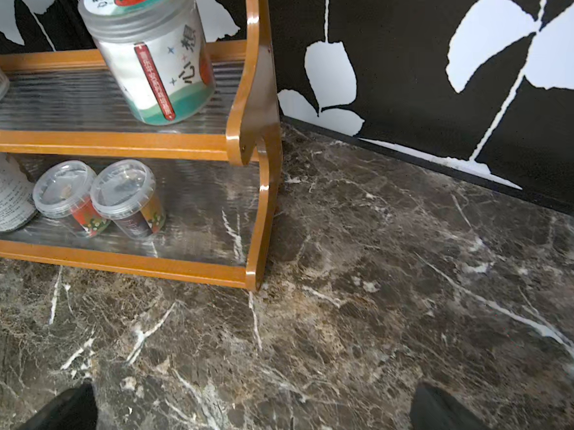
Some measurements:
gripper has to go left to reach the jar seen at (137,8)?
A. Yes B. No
A. Yes
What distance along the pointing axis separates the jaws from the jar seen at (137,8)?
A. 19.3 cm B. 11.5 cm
A. 19.3 cm
